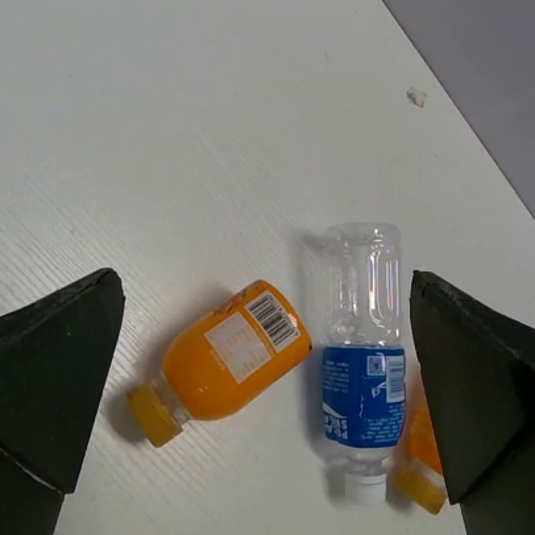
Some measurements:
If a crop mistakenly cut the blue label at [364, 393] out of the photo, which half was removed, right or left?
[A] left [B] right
[B] right
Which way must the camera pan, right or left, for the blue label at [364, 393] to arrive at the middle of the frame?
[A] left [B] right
[B] right
